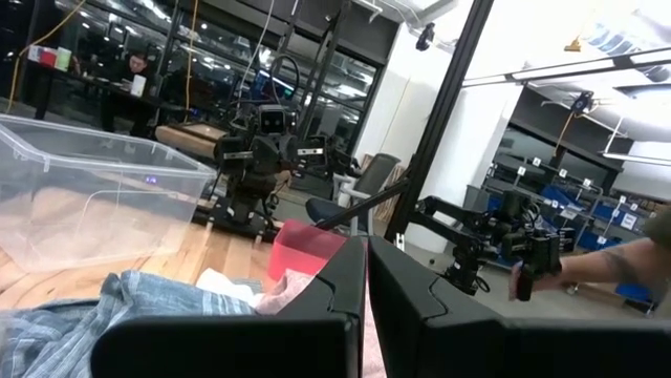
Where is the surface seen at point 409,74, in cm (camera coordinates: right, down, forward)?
(97.1, -160.2, 458.8)

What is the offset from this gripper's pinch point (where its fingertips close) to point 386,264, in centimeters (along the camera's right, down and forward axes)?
(0.2, -0.2, -2.7)

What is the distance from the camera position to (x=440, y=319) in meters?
0.057

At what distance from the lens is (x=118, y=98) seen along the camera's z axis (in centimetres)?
388.9

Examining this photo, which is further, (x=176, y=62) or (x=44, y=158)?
(x=176, y=62)

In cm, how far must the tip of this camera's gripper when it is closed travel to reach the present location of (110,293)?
33.1

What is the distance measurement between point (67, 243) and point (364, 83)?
4608mm

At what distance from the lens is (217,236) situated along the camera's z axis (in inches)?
27.53

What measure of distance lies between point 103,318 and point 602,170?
19.899 ft

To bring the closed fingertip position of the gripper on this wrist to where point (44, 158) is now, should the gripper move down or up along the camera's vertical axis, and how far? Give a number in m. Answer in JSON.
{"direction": "up", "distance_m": 0.056}

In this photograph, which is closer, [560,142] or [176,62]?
[176,62]

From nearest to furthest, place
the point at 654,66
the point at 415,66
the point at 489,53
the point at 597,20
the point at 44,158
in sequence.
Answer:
the point at 44,158, the point at 654,66, the point at 597,20, the point at 489,53, the point at 415,66

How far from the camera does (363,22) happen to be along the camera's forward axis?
4629 mm

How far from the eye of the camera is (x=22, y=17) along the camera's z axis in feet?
11.853

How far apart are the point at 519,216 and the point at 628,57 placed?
8.480 ft

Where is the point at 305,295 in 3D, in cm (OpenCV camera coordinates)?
(-0.6, 2.0, 6.7)

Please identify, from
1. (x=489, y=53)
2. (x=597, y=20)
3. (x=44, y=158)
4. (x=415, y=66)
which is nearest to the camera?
(x=44, y=158)

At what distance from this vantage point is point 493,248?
87.6 cm

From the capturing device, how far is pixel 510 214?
871mm

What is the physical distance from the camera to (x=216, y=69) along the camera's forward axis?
4.204m

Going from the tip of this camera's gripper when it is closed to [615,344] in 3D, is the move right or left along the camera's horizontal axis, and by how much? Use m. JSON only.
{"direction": "right", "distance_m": 0.020}

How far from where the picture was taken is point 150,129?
3.982 metres

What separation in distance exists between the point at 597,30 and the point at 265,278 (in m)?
3.687

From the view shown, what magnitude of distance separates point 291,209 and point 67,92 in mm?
2888

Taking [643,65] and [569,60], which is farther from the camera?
[569,60]

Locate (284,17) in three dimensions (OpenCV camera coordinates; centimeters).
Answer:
(-69.9, -230.8, 445.5)

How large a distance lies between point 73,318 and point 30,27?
490.6 centimetres
